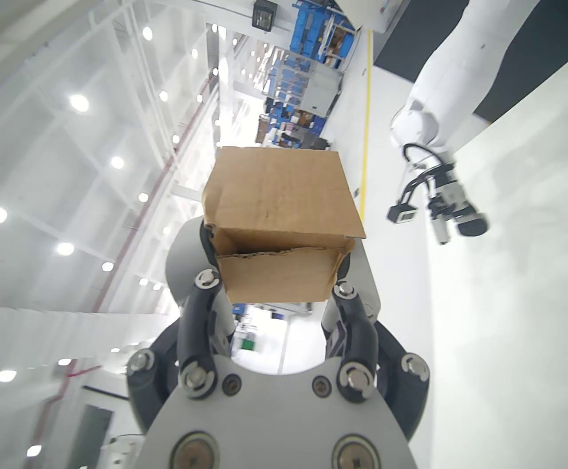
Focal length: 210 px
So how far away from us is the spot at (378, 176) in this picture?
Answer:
2423 millimeters
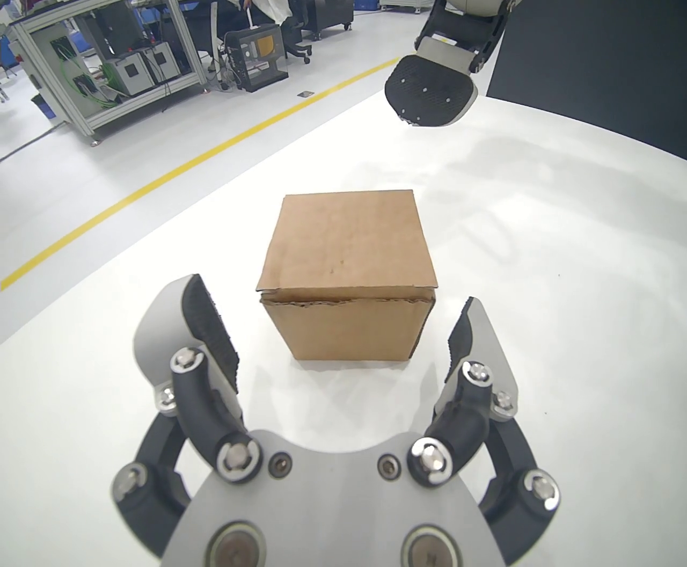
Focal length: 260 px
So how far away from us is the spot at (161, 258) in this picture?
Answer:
259 millimeters
